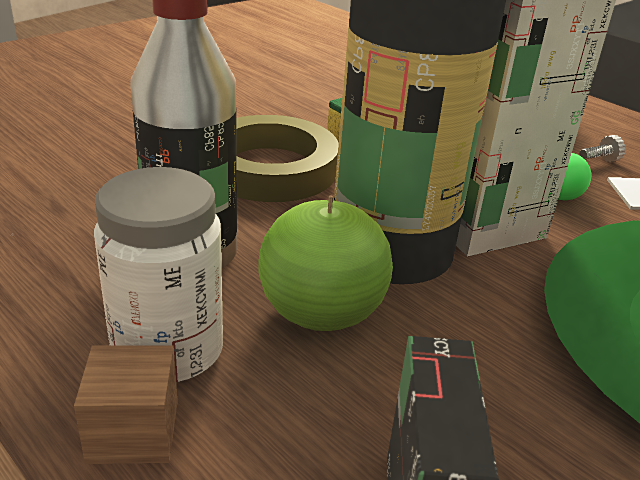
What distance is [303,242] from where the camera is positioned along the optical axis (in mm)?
375

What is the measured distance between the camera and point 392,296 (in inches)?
17.61

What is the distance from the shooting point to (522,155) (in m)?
0.459

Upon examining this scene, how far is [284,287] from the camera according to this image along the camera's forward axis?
37.9 centimetres

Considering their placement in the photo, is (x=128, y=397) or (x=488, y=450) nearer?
(x=488, y=450)

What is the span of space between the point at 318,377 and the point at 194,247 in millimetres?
107

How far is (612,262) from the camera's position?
47.7 centimetres

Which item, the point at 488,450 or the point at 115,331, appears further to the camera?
the point at 115,331

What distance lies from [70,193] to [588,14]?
1.257 feet

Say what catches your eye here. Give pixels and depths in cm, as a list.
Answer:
- jar [162,264]: 32.2 cm

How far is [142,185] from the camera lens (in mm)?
340

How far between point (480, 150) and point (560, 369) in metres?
0.148

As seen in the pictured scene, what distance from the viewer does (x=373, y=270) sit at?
380mm

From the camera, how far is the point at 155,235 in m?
0.315

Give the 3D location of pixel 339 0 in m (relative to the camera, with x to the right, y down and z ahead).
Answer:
(0.113, -1.384, 4.004)

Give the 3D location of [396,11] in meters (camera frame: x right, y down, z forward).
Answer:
(0.040, -0.121, 0.366)

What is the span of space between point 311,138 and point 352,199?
0.529 feet

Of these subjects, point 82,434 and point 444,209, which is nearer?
point 82,434
